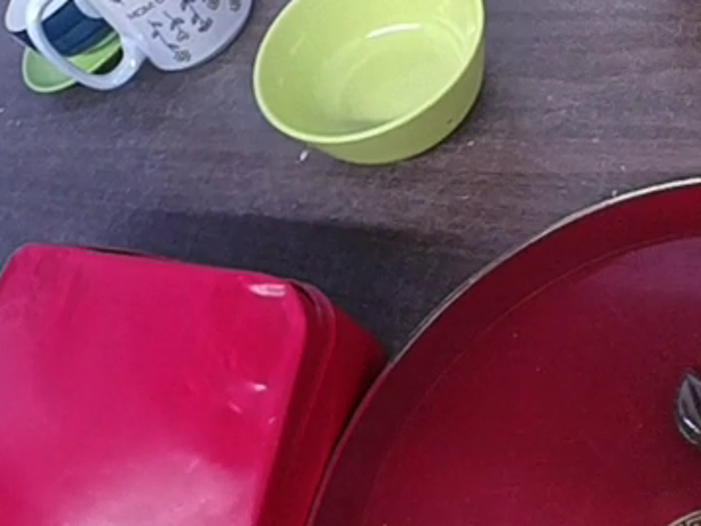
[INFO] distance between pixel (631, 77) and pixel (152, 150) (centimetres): 28.1
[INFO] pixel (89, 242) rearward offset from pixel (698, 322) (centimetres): 16.4
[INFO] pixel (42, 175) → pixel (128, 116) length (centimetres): 8.3
